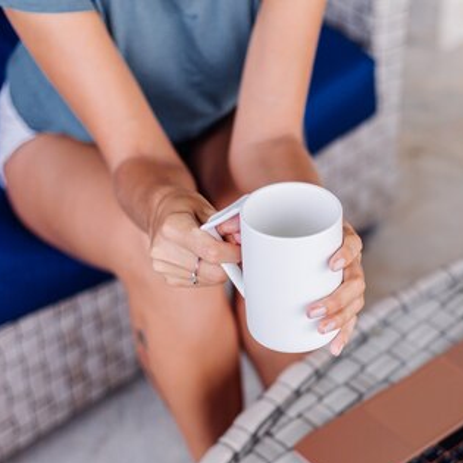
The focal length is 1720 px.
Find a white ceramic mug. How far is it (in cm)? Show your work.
Location: (285, 260)
Edge pixels: (285, 182), (285, 352)
Apparent size = 352 − 182 = 170 px
Real size ≈ 14.0 cm
Distance = focal length × real size ÷ apparent size = 1720 × 14.0 ÷ 170 = 141.6 cm
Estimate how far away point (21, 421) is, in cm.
209.2
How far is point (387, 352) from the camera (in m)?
1.706
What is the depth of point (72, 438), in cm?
218.0
